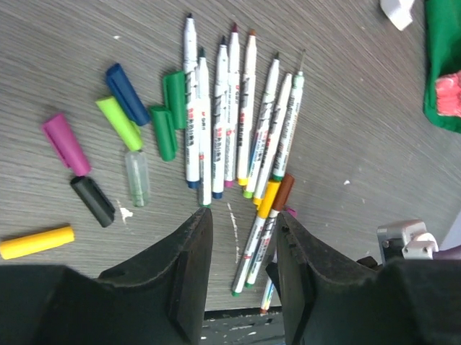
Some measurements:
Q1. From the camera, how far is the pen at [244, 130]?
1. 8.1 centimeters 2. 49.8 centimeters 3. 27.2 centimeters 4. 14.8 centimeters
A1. 3.

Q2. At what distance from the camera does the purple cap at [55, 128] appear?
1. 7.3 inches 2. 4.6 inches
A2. 1.

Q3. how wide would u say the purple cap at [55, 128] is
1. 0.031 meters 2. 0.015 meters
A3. 2.

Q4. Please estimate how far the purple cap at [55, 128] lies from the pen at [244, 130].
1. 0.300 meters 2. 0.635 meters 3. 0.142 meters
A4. 3.

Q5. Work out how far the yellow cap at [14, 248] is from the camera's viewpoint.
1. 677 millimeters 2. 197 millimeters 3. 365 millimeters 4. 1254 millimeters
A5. 2.

